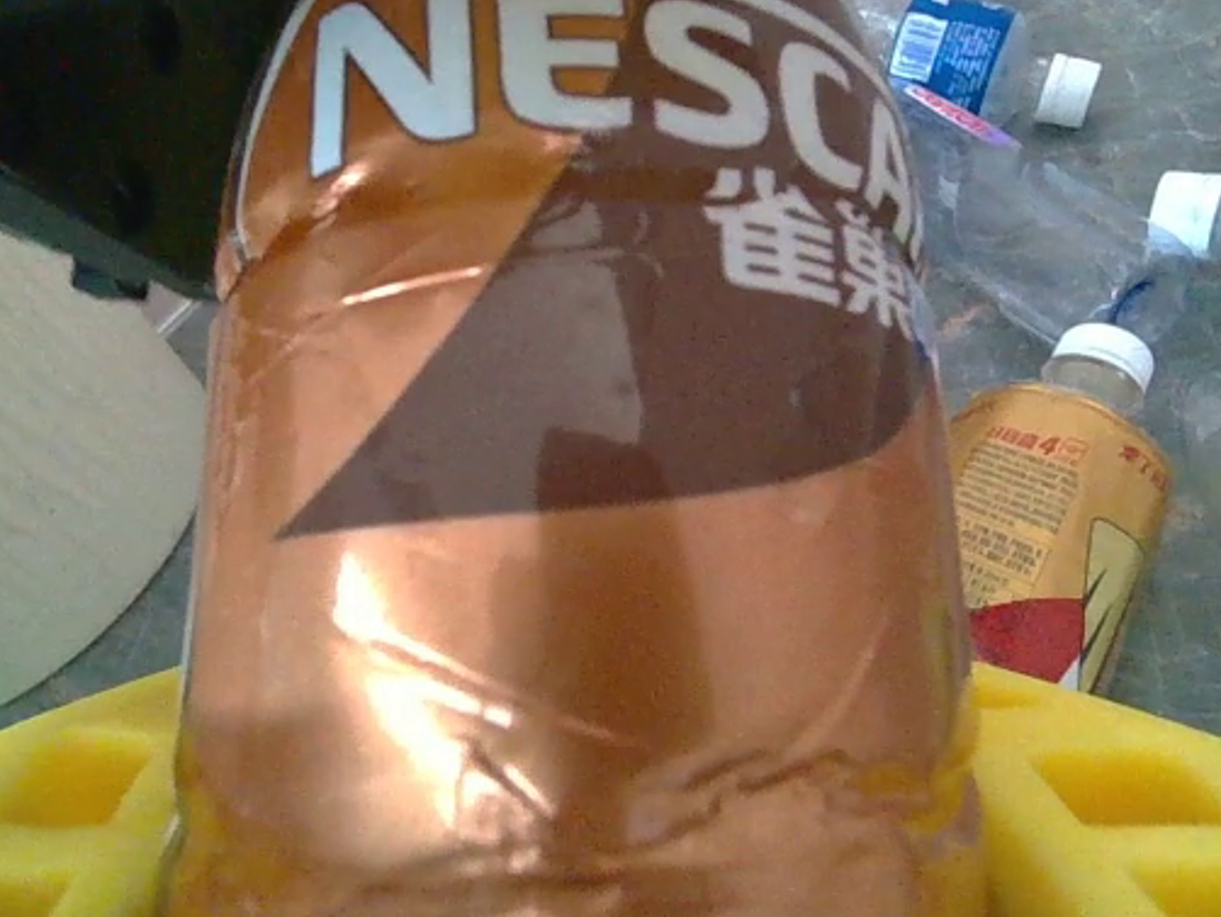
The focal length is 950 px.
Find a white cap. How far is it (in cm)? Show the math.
Pixel: (1073, 74)
Endpoints: (1057, 124), (1079, 57)
Size in the image = √((1079 - 1057)² + (124 - 57)²) = 71 px
Actual size ≈ 3.1 cm
Depth = focal length · actual size / size in the image = 950 · 3.1 / 71 = 41.5 cm
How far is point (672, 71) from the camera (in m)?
0.063
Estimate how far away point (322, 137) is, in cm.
6.3
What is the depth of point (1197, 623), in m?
0.281
